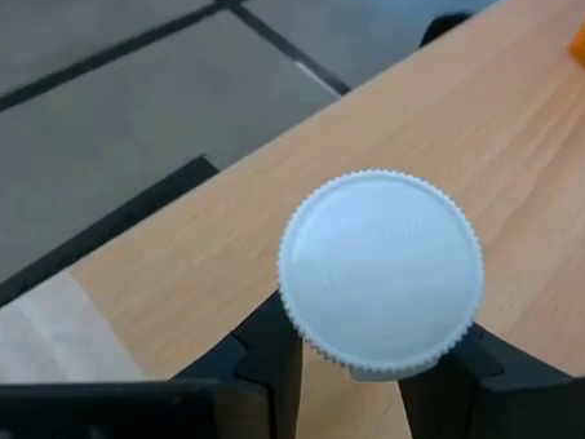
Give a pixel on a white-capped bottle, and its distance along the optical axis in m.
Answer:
(379, 271), 0.063 m

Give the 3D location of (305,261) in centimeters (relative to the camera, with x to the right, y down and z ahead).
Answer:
(0.2, 0.7, 6.5)

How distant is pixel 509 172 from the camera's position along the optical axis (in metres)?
0.184

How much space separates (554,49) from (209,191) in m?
0.211

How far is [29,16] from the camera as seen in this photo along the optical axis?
171.6 cm

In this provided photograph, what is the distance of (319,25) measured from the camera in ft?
5.879

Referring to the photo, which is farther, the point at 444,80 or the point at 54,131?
the point at 54,131

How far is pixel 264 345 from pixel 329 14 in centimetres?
199.7

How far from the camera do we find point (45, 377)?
0.418ft

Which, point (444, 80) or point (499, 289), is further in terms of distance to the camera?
point (444, 80)

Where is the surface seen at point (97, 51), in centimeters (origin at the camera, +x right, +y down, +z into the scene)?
(-74.9, -64.7, 162.7)

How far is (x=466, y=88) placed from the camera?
0.211 metres

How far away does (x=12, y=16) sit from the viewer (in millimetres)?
1709

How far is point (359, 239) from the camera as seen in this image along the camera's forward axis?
0.065 m

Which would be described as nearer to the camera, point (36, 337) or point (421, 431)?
point (421, 431)

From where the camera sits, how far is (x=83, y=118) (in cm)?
143.5

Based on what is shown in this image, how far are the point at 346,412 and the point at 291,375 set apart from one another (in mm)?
61

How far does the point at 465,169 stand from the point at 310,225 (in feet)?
0.459
